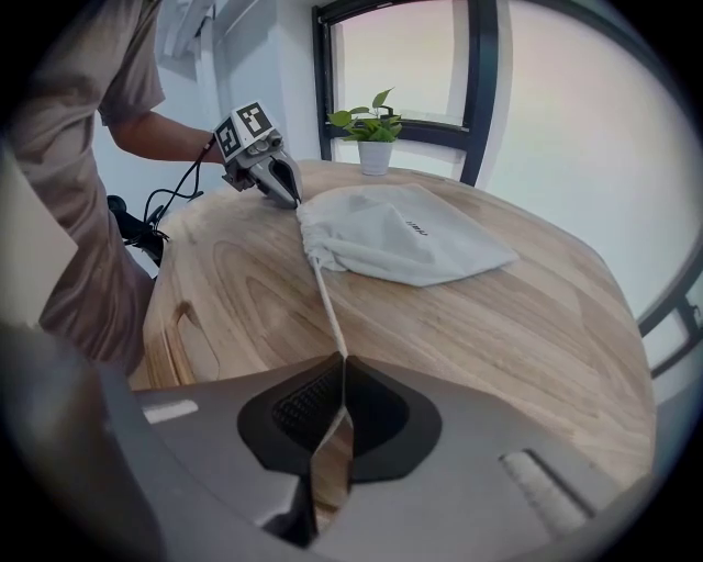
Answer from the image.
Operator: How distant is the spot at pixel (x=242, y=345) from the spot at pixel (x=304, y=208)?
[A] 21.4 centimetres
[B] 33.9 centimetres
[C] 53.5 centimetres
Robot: A
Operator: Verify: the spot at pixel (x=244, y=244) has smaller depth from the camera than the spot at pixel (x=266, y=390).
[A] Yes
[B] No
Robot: B
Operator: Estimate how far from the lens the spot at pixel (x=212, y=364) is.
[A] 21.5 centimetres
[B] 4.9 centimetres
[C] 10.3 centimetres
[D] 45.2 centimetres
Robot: C
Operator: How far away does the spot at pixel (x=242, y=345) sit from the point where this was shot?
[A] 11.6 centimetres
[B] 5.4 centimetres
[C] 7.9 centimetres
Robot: A
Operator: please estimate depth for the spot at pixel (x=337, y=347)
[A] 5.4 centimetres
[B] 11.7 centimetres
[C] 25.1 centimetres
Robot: B
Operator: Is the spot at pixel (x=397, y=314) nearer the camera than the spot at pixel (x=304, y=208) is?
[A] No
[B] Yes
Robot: B
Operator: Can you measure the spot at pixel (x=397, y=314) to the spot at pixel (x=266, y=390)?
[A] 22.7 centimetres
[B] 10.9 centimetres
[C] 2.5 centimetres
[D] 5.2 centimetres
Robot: B
